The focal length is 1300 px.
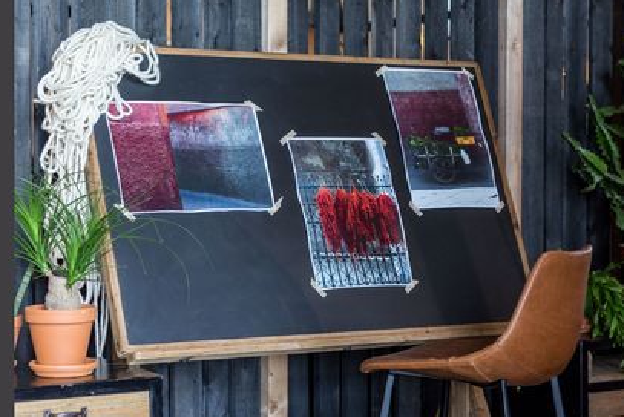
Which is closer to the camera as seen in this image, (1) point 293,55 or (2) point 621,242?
(1) point 293,55

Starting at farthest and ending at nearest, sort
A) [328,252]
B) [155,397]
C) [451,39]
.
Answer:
[451,39], [328,252], [155,397]

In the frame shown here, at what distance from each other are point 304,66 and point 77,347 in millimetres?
1288

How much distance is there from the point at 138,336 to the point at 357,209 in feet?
2.99

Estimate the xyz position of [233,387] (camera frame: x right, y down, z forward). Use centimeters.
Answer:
(-26, 60, 439)

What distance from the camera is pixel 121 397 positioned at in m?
3.39

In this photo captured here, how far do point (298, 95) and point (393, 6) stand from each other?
0.70m

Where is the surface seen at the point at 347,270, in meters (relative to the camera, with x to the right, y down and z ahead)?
(0.11, 0.19, 4.07)

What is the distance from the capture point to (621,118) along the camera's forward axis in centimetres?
530

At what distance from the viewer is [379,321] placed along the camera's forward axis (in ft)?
13.3

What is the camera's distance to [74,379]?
11.2 feet

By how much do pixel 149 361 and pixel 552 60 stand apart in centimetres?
232

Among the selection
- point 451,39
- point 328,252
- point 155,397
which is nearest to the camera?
point 155,397

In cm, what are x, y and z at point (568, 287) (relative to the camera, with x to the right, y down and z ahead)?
(65, 20, 330)

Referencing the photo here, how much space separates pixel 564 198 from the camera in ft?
17.2

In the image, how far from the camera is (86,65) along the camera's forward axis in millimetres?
3849

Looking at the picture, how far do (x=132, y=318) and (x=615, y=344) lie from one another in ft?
6.17

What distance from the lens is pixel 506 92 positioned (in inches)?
196

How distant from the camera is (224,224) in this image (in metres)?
3.95

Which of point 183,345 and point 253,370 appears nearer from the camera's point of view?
point 183,345

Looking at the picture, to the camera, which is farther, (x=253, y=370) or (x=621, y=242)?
(x=621, y=242)

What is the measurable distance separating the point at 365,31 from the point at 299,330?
1284 millimetres

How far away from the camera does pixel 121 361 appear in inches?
152
